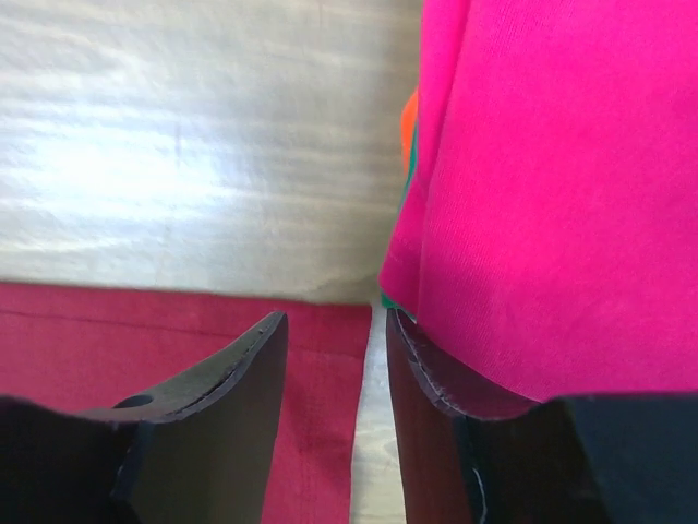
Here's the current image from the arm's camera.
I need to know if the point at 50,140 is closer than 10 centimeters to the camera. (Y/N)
N
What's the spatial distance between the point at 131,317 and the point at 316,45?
14.3 centimeters
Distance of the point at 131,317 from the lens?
19.4 centimeters
